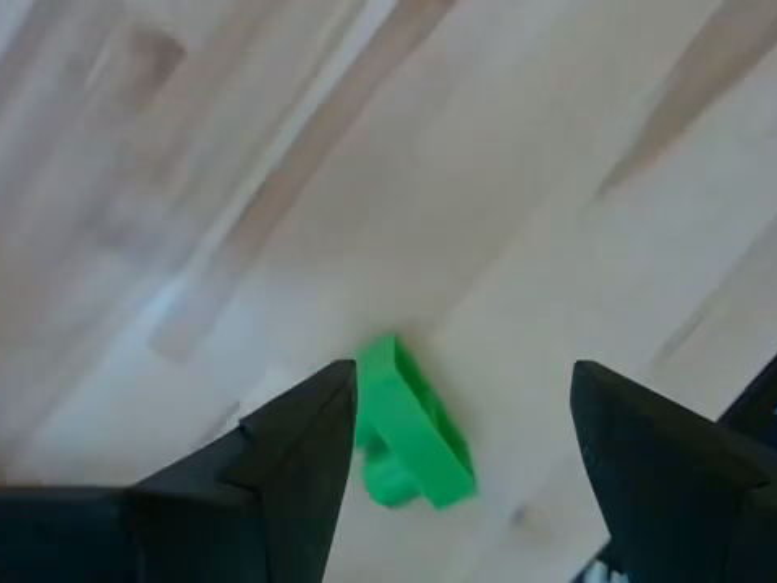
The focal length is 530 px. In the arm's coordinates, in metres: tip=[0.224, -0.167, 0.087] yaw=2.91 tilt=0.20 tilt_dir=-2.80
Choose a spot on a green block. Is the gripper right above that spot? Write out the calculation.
Green block: pixel (408, 436)
Spot straight below the gripper: (407, 284)
Offset right in the picture: about -0.005 m
Offset up in the picture: about -0.050 m
Picture right, in the arm's axes = (cos(yaw), sin(yaw)) = (cos(2.91), sin(2.91)) = (-0.973, 0.230)
Picture up, in the arm's axes = (-sin(yaw), cos(yaw)) = (-0.230, -0.973)
Move = offset right * picture right + offset up * picture up = -0.005 * (-0.973, 0.230) + (-0.050) * (-0.230, -0.973) = (0.016, 0.048) m
Goal = tip + move = (0.224, -0.167) + (0.016, 0.048) = (0.240, -0.119) m
Distance to move = sqrt(0.016^2 + 0.048^2) = 0.051 m
Lined up (within 0.02 m)? 0.051 >= 0.02, so no
